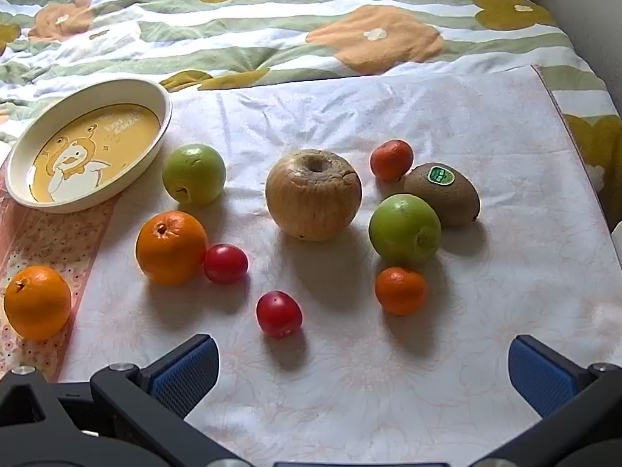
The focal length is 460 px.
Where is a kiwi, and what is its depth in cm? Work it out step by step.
Position in the image: (440, 185)
Opposite edges: (415, 168), (475, 218)
Apparent size = √((475 − 415)² + (218 − 168)²) = 78 px
Physical size ≈ 6.3 cm
Depth = focal length × physical size ÷ apparent size = 460 × 6.3 ÷ 78 = 37.2 cm
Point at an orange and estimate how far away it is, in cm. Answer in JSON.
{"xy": [170, 249], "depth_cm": 31.3}
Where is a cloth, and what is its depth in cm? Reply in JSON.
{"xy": [366, 386], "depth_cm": 29.0}
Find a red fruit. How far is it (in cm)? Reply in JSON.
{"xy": [278, 312], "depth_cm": 30.1}
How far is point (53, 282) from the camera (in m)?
0.292
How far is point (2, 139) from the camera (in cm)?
74.5
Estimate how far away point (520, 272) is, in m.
0.346
